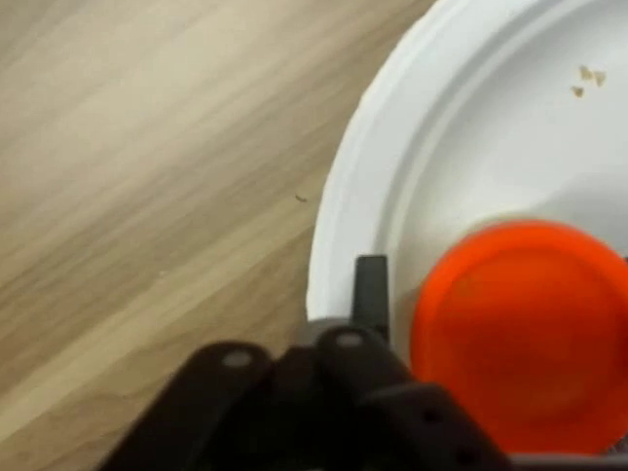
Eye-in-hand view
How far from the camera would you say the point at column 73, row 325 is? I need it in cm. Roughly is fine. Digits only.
22

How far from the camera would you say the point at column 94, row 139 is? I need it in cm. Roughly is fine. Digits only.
21

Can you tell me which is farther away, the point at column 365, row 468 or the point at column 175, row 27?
point at column 175, row 27

